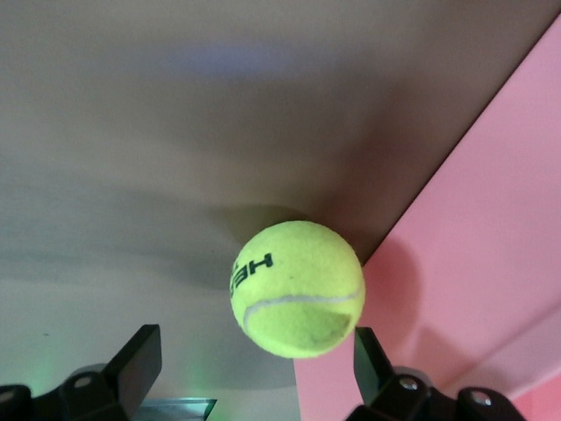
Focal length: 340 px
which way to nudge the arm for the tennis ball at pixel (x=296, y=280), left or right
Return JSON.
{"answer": "right"}
